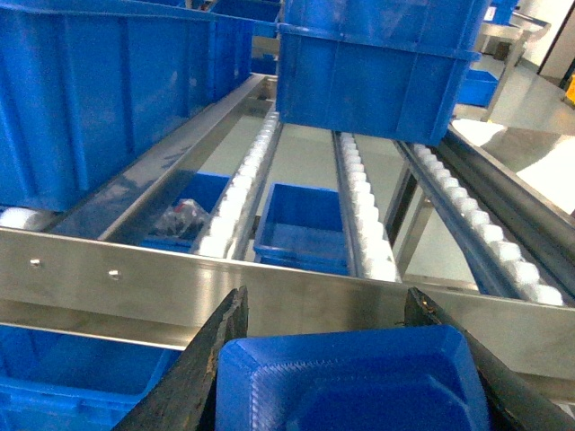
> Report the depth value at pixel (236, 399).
Estimated at 2.6 inches.
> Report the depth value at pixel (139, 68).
Estimated at 15.8 inches.
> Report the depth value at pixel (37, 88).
Estimated at 10.3 inches.
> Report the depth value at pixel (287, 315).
Estimated at 10.3 inches.
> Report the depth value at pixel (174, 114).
Estimated at 21.5 inches.
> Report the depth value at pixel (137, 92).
Estimated at 16.0 inches.
